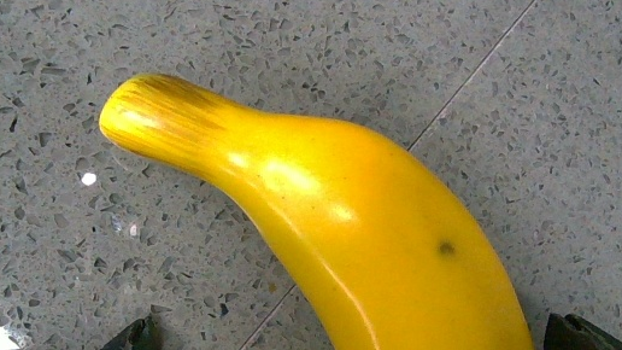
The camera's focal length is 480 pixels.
Q1. On which side, left or right, of the fingers is the banana?
A1. right

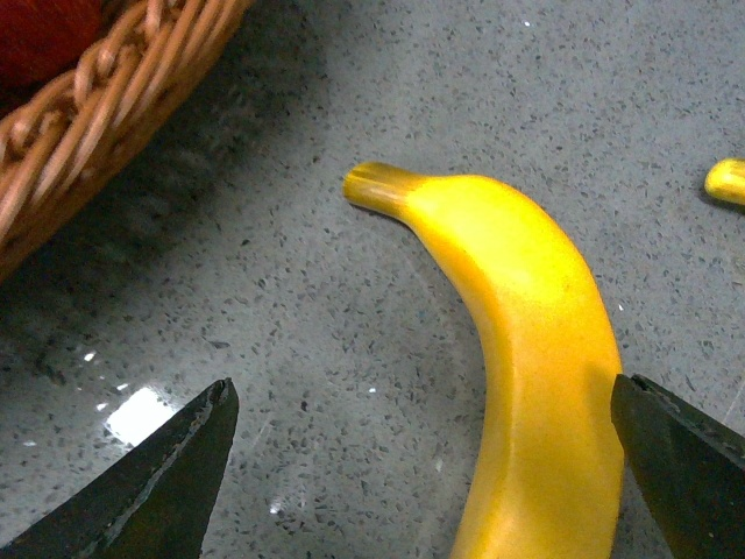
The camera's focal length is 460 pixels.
Q2. On which side, left or right, of the fingers is the banana basket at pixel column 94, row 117?
A2. left

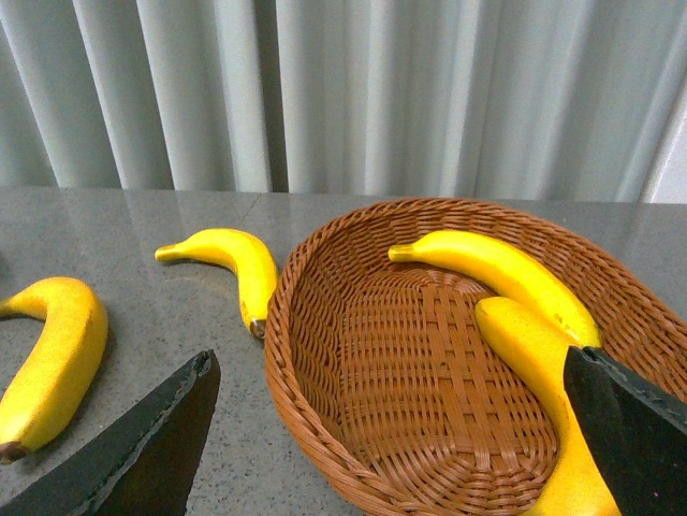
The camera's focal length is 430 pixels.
Q3. On which side, left or right, of the fingers is the thick banana at pixel column 483, row 257?
A3. right

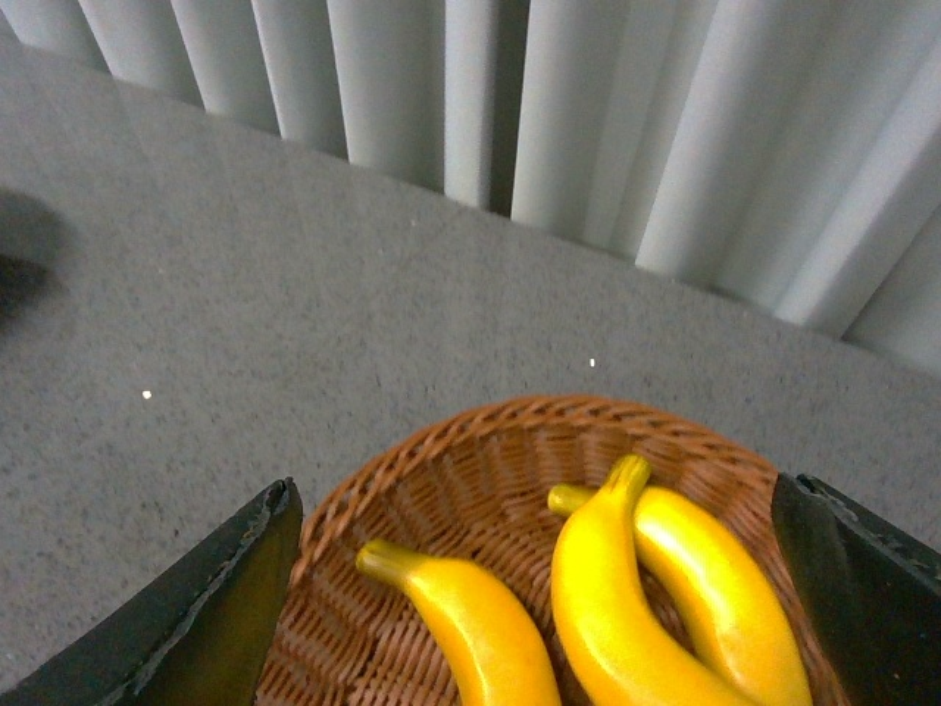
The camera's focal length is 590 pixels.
Q4. On which side, left or right, of the fingers is the banana basket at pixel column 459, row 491?
A4. left

